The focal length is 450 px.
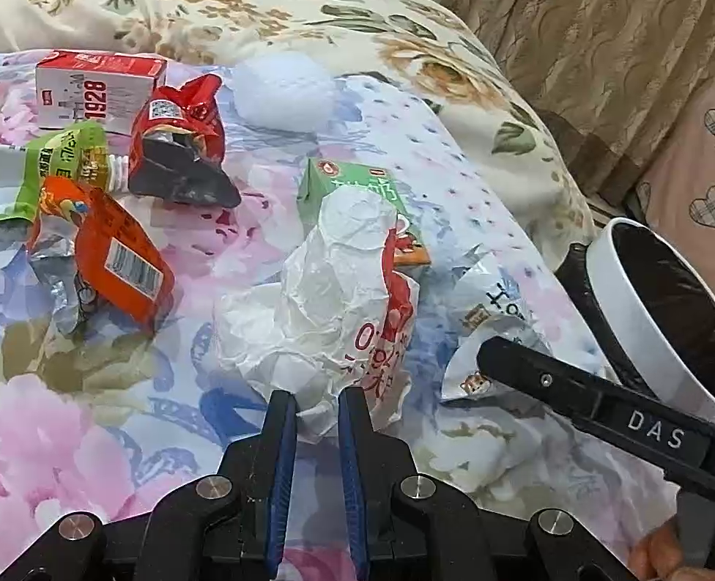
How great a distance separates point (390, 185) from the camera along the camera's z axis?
25.1 centimetres

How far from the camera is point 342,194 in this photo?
0.137 meters

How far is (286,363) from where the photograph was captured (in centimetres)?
11.9

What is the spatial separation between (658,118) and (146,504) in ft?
6.907

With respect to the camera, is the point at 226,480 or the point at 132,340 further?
the point at 132,340

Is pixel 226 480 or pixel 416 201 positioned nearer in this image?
pixel 226 480

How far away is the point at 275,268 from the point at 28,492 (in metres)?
0.150

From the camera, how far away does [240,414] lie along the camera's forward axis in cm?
16.2

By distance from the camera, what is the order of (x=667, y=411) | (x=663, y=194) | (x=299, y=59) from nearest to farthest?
(x=667, y=411)
(x=299, y=59)
(x=663, y=194)

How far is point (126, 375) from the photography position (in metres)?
0.154

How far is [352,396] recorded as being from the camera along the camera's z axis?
11.2 centimetres

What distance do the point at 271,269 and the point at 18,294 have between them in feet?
0.396

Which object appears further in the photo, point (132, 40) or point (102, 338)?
point (132, 40)

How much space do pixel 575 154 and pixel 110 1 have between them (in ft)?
5.962

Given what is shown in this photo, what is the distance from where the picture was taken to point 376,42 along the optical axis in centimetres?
47.8

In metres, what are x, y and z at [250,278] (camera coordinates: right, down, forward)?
(-0.050, -0.006, 0.208)

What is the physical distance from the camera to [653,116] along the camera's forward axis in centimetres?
150.9

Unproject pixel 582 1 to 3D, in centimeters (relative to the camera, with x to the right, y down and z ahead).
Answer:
(86.4, -104.7, 126.6)

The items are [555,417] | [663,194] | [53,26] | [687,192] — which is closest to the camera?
[555,417]

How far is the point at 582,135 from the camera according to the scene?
164.6cm

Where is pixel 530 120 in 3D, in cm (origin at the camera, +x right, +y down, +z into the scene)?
(22.5, -21.5, 52.2)

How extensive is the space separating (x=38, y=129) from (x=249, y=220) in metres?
0.165

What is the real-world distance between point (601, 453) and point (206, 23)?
53.0 centimetres
